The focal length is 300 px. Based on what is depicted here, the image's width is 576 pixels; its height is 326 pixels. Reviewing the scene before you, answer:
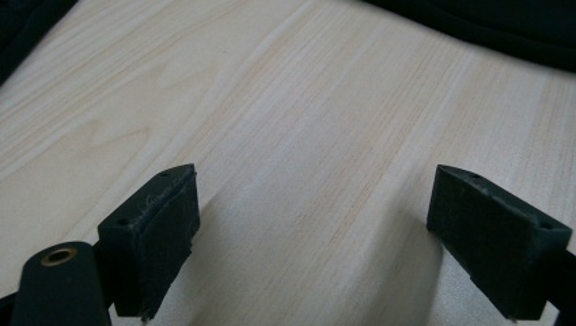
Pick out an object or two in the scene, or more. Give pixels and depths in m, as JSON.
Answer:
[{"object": "desk", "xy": [292, 122], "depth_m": 0.123}]

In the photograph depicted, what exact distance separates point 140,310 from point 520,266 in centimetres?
8.0

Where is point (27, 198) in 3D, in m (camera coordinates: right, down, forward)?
(-0.096, 0.013, 0.108)

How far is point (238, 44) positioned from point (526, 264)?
138mm

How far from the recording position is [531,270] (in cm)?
6.1

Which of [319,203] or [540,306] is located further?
[319,203]

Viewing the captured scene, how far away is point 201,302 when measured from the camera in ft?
0.303

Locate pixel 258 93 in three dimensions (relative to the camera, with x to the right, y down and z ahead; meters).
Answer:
(-0.013, -0.031, 0.131)

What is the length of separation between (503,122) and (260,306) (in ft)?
0.398

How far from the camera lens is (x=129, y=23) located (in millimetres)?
153

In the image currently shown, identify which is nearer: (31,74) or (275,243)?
(275,243)

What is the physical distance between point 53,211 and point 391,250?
0.396 feet

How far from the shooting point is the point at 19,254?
9.9cm

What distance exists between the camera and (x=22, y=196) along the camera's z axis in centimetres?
10.8

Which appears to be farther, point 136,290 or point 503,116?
point 503,116

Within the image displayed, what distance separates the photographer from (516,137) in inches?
4.72

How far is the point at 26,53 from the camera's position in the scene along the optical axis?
140 mm

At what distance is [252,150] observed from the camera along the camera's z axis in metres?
0.118
